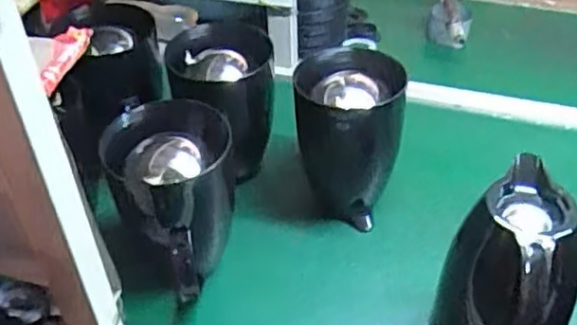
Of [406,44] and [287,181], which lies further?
[406,44]

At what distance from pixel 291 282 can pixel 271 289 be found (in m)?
0.025

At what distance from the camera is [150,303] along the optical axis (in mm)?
733

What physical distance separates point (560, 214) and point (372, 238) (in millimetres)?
261

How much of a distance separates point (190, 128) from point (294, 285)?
0.215 metres

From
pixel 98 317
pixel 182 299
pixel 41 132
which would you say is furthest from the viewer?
pixel 182 299

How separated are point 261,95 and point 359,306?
26.7 centimetres

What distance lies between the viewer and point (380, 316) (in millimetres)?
694

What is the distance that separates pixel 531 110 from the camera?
93.0cm

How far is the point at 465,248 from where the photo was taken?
0.605 meters

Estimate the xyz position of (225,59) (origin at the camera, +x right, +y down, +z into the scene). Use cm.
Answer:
(-7.6, -12.6, 78.5)

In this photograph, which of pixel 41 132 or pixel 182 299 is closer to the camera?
pixel 41 132

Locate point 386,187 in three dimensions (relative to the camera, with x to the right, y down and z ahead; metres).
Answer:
(0.122, 0.031, 0.796)

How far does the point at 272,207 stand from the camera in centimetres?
88.5

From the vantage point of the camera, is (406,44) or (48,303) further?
(406,44)

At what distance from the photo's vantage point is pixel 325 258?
75.6 cm

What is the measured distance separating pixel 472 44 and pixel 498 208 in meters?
0.672

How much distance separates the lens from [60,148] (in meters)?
0.502

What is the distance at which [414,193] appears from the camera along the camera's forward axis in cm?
80.0

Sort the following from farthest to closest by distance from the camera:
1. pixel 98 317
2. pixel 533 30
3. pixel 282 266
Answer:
pixel 533 30 > pixel 282 266 > pixel 98 317

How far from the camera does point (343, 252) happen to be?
761 millimetres

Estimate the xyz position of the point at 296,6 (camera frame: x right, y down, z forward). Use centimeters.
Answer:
(1.2, -24.3, 99.2)

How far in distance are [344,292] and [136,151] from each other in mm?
277
